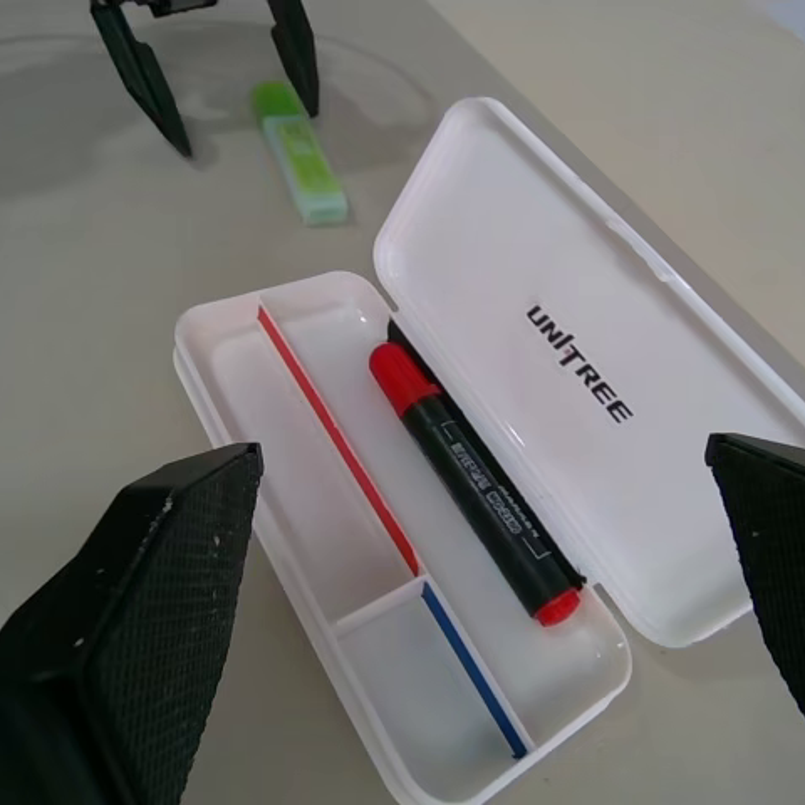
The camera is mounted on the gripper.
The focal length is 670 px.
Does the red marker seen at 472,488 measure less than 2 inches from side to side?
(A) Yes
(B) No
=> (A) Yes
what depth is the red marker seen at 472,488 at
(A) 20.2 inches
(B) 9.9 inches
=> (B) 9.9 inches
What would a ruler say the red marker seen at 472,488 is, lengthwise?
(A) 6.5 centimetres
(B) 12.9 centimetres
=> (B) 12.9 centimetres
